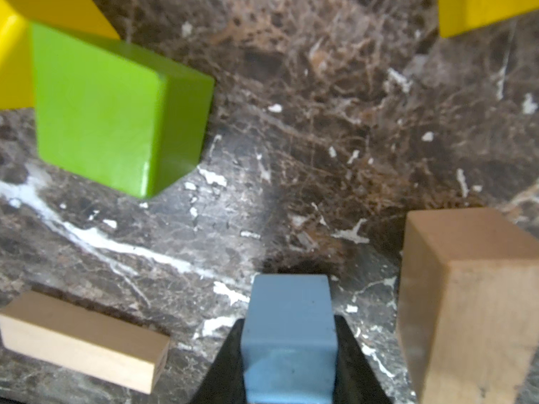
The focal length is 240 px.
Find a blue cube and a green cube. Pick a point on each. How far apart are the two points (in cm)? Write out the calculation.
Blue cube: at (289, 341), depth ≈ 7.4 cm
Green cube: at (123, 104), depth ≈ 5.4 cm
Difference across the image ≈ 7.2 cm
Depth difference = 7.4 - 5.4 = 2.0 cm
Distance = √(difference across the image² + depth difference²) = √(7.2² + 2.0²) = 7.5 cm
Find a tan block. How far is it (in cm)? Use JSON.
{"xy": [52, 330], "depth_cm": 11.1}
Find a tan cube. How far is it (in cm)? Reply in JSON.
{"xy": [481, 277], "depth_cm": 6.2}
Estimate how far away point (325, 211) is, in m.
0.092
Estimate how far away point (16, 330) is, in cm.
11.3
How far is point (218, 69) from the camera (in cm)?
7.7
